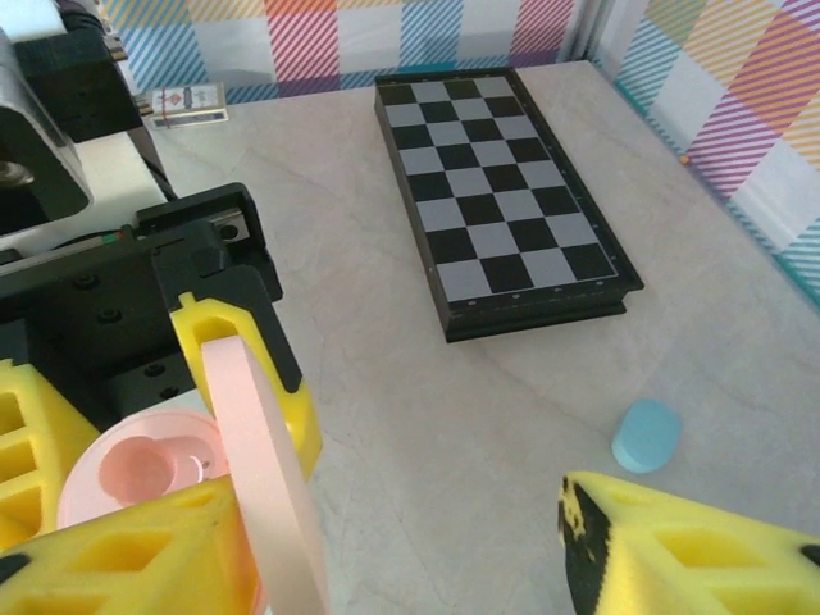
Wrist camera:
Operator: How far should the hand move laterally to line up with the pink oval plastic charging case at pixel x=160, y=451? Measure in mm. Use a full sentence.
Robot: To line the gripper up with the pink oval plastic charging case at pixel x=160, y=451, it needs to move 53 mm to the left.
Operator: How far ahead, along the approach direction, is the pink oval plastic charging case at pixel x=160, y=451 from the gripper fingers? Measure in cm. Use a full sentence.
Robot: Looking down the gripper's axis, the fingertips are behind the pink oval plastic charging case at pixel x=160, y=451 by 1.3 cm.
